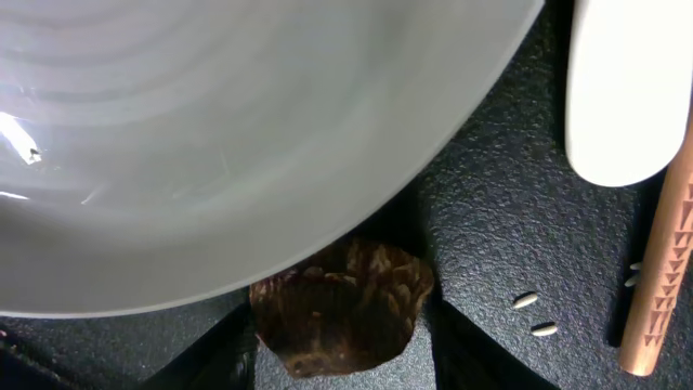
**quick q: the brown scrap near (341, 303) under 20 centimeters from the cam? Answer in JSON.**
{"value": true}

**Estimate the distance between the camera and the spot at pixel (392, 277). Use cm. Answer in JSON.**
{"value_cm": 7.8}

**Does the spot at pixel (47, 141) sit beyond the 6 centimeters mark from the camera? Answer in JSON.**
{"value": true}

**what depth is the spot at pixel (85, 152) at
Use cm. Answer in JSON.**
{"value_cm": 8.2}

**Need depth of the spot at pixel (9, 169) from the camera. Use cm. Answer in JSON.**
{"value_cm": 8.3}

